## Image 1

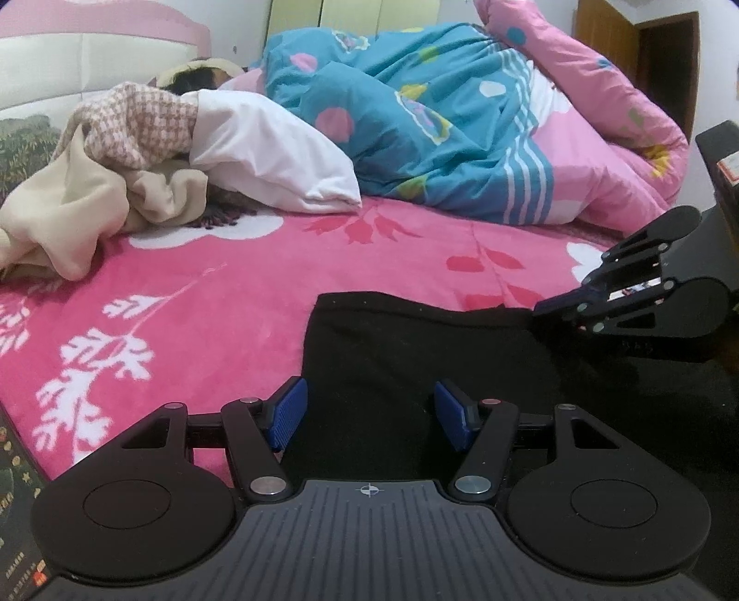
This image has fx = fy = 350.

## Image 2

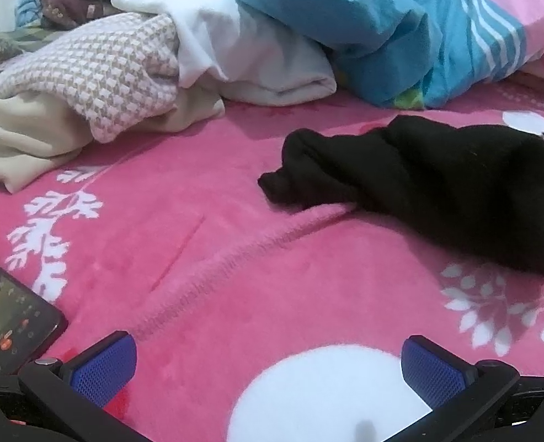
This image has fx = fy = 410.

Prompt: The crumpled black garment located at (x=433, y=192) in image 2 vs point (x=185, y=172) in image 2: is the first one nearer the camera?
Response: yes

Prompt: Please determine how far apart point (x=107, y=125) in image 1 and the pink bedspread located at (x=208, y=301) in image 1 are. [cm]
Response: 20.7 centimetres

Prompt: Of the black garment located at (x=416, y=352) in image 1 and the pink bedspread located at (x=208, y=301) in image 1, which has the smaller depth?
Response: the black garment

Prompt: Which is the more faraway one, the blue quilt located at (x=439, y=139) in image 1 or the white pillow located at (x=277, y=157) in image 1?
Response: the blue quilt

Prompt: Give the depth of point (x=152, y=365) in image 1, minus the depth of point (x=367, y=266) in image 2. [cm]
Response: -8.9 centimetres

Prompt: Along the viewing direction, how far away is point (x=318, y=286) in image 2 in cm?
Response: 23.7 centimetres

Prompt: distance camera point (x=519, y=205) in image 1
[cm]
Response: 46.0 centimetres

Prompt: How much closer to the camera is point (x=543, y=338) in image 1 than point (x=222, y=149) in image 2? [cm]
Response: 17.8 centimetres

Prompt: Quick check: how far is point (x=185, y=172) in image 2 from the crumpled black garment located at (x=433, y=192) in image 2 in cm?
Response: 20.1 centimetres

